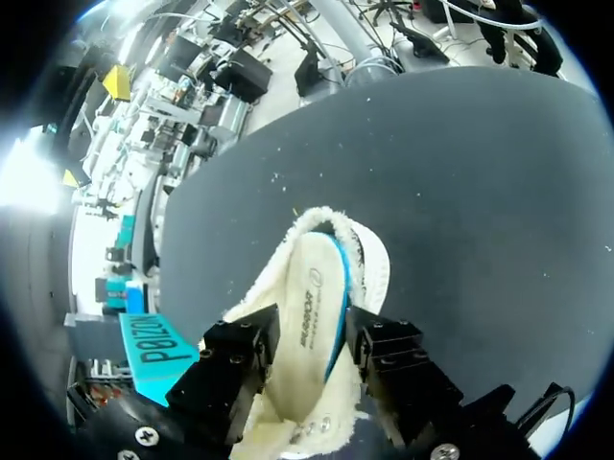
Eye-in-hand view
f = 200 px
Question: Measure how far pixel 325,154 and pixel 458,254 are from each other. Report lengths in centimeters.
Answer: ~15.4 centimetres

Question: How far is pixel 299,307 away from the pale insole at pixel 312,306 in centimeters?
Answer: ~1.1 centimetres

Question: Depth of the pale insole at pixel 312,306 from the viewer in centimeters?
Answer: ~12.4 centimetres

